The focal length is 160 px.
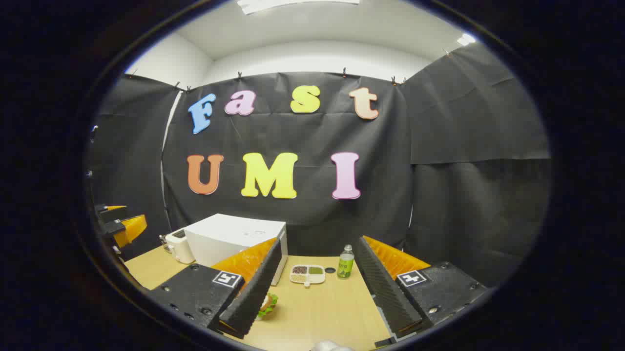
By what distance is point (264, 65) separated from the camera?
91.1 centimetres

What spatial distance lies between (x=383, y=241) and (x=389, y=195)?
35.7 cm

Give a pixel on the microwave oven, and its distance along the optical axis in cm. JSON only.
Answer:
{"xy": [234, 239], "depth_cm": 50.4}

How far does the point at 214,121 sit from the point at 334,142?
2.905 ft

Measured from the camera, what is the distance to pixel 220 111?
35.44 inches

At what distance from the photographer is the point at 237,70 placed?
85.5 cm

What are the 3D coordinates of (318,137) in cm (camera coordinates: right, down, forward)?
(2.6, -29.6, 94.4)

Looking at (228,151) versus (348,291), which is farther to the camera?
(228,151)

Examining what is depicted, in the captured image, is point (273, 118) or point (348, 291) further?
point (273, 118)

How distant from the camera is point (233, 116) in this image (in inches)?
36.00

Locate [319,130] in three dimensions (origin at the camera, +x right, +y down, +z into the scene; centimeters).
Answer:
(3.2, -34.5, 94.5)

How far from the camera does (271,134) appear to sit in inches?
36.89

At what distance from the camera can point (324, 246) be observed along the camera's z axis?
0.92 m

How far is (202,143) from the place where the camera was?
0.90m

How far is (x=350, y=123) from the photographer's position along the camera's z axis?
0.93m

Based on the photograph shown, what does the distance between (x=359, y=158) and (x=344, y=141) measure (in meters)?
0.15

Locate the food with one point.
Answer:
[266, 304]

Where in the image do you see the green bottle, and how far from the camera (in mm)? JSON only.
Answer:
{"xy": [346, 263], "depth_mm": 549}

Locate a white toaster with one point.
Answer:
[177, 246]

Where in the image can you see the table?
[322,311]

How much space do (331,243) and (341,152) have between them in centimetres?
65.8
